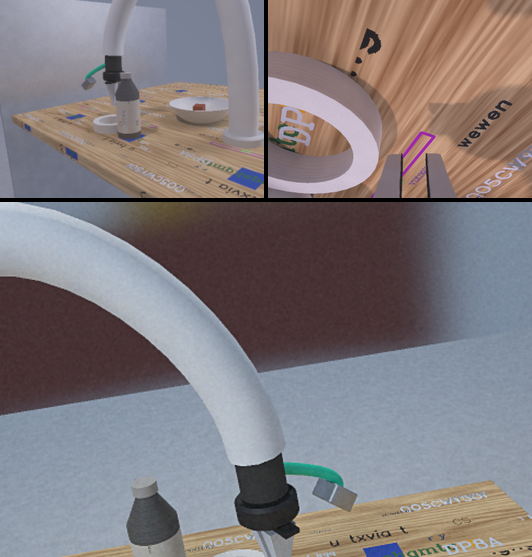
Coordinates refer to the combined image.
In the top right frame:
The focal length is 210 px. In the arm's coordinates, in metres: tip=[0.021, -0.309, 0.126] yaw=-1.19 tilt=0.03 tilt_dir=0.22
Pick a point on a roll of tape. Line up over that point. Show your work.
Roll of tape: at (306, 94)
Spot straight below the gripper: (413, 95)
Offset right in the picture ≈ -0.052 m
Offset up in the picture ≈ 0.019 m
Picture right, in the arm's axes = (cos(yaw), sin(yaw)) = (cos(-1.19), sin(-1.19)) = (0.372, -0.928)
Picture up, in the arm's axes = (-sin(yaw), cos(yaw)) = (0.928, 0.372)
Move = offset right × picture right + offset up × picture up = -0.052 × (0.372, -0.928) + 0.019 × (0.928, 0.372) = (-0.002, 0.055) m
Goal = tip + move = (0.021, -0.309) + (-0.002, 0.055) = (0.019, -0.254) m
Length of the move = √((-0.002)² + 0.055²) = 0.055 m
Lined up before moving (within 0.02 m)? 0.055 ≥ 0.02, so no
